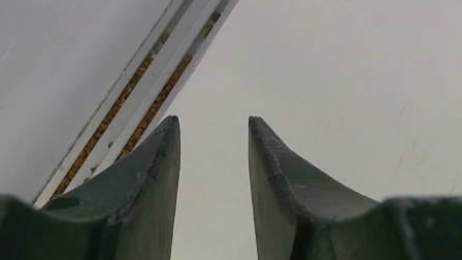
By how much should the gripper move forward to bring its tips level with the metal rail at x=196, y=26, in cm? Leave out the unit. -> 21.4
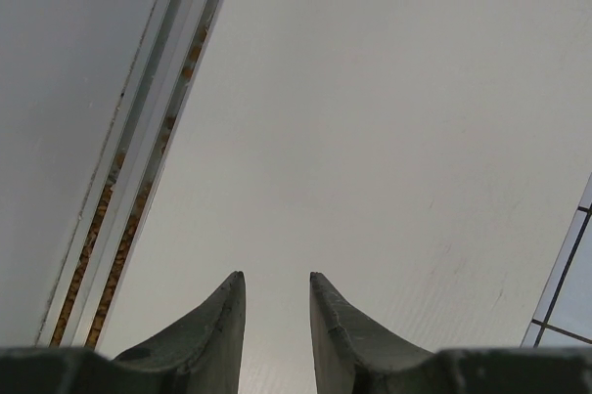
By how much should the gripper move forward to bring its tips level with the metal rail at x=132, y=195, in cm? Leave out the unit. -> 12.4
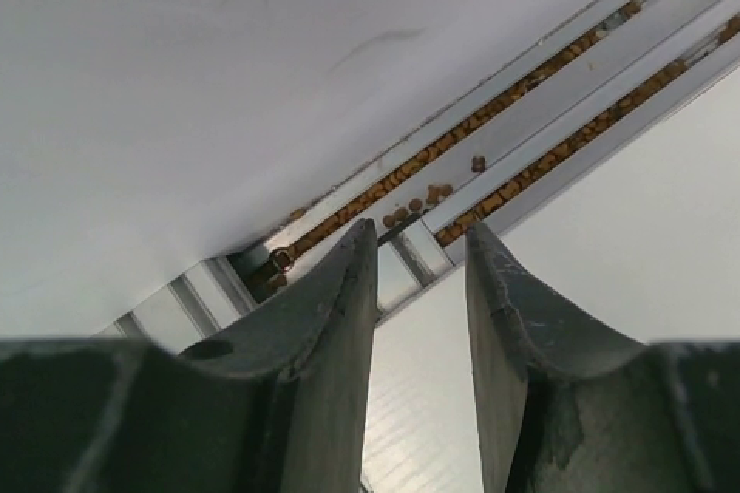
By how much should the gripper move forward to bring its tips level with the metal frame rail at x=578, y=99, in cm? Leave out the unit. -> 15.2
